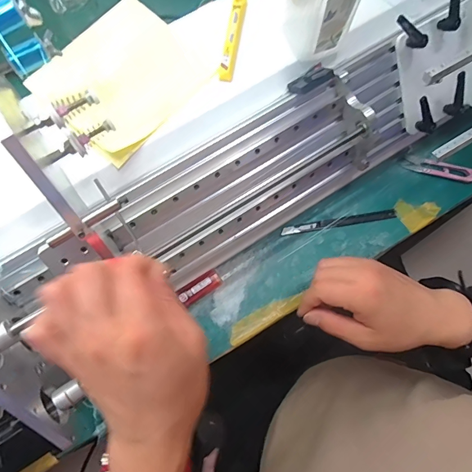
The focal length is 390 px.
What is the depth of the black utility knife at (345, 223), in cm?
51.0
